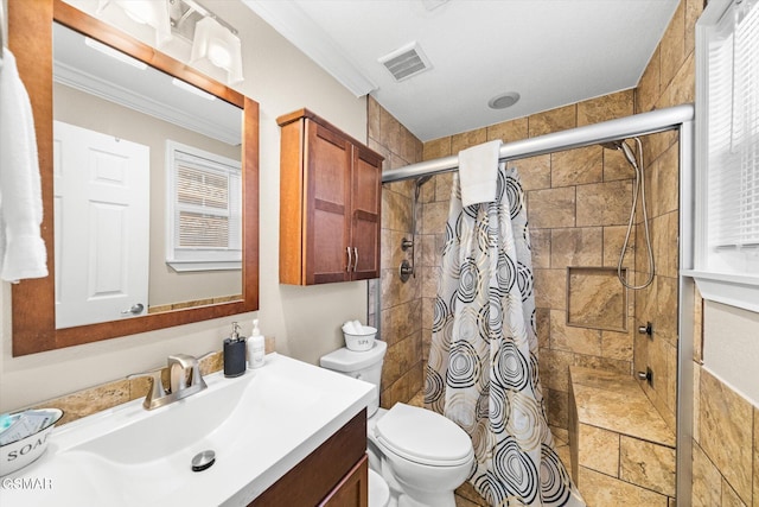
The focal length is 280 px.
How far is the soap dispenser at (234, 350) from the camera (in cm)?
98.8
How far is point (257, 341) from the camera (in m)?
1.065
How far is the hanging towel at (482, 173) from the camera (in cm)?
157.6
